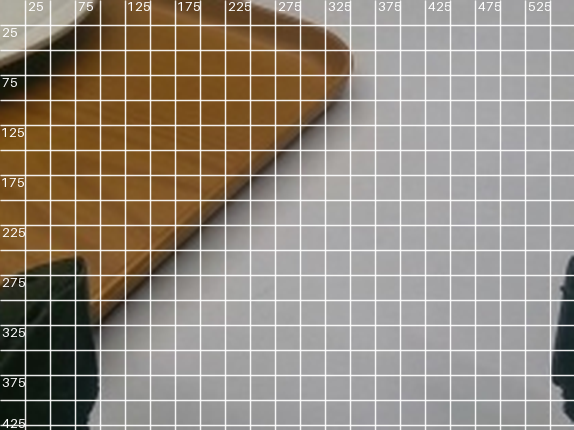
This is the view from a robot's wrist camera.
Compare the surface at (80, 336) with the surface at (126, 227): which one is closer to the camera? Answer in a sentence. The surface at (80, 336) and the surface at (126, 227) differ in depth, and the closer of them is the surface at (80, 336).
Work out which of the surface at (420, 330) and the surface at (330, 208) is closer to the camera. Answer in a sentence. Of the two, the surface at (420, 330) and the surface at (330, 208), the one nearest the camera is the surface at (420, 330).
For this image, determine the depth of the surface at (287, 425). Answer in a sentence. The surface at (287, 425) has a depth from the camera of 137 millimeters.
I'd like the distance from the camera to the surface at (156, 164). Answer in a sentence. Looking through the camera, the surface at (156, 164) is about 202 millimeters away.
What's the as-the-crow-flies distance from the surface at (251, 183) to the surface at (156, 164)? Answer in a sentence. Taking depth into account, the surface at (251, 183) and the surface at (156, 164) are 33 millimeters apart.
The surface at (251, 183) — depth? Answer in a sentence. The range from the camera to the surface at (251, 183) is 203 millimeters.
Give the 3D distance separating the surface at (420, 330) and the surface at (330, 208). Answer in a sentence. The distance from the surface at (420, 330) to the surface at (330, 208) is 54 millimeters.
